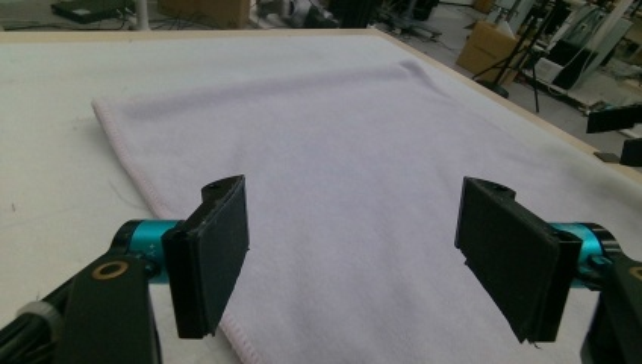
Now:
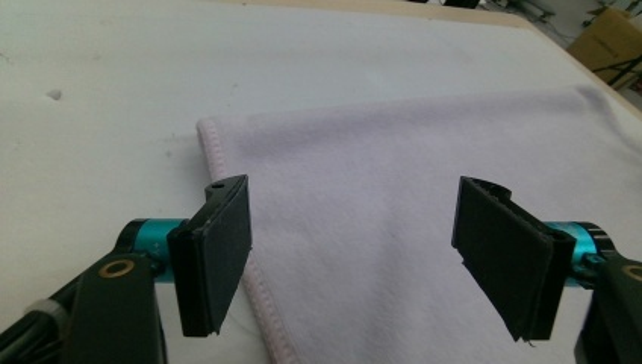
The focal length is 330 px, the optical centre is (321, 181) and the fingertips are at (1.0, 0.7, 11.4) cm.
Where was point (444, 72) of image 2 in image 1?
[297, 67]
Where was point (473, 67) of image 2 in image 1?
[322, 62]
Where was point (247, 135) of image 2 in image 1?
[133, 110]
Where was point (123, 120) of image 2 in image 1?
[36, 113]
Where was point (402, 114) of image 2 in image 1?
[251, 88]
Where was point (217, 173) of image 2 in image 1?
[117, 145]
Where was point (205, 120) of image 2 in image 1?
[97, 100]
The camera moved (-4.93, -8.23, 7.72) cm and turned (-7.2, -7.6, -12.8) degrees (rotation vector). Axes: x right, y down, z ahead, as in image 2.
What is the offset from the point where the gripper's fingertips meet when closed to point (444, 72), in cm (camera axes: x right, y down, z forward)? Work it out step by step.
Same point in image 1: (297, 67)
Lens distortion: small
Corrected for the turn = (297, 67) rotated by (7.2, 7.6, 12.8) degrees = (373, 20)
Shift in x = 373 - 444 = -71 px
Pixels from centre = 373 - 321 = 52 px
Depth = (focal length * move right - pixels from centre * move ahead) / shift = (330 * (-4.93) - 52 * 7.72) / (-71) = (-1626.9 - 401.44) / (-71) = -2028.34 / (-71) = 28.6 cm
Right of the camera ≈ 10.7 cm
Down from the camera ≈ -9.6 cm
Offset = (right, down, depth) - fingertips = (10.7, -9.6, 28.6) - (1.0, 0.7, 11.4) = (9.7, -10.3, 17.2) cm
Between the fingers? no
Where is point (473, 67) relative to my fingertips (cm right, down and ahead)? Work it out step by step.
Same point in image 1: (322, 62)
Lens distortion: small
Corrected for the turn = (322, 62) rotated by (7.2, 7.6, 12.8) degrees = (400, 19)
Shift in x = 400 - 473 = -73 px
Pixels from centre = 400 - 321 = 79 px
Depth = (focal length * move right - pixels from centre * move ahead) / shift = (330 * (-4.93) - 79 * 7.72) / (-73) = (-1626.9 - 609.88) / (-73) = -2236.78 / (-73) = 30.6 cm
Right of the camera = (x - centre x) * depth / focal length = (473 - 321) * 30.6 / 330 = 14.1 cm
Down from the camera = (y - centre y) * depth / focal length = (67 - 181) * 30.6 / 330 = -10.6 cm
Offset = (right, down, depth) - fingertips = (14.1, -10.6, 30.6) - (1.0, 0.7, 11.4) = (13.1, -11.3, 19.2) cm
Between the fingers? no
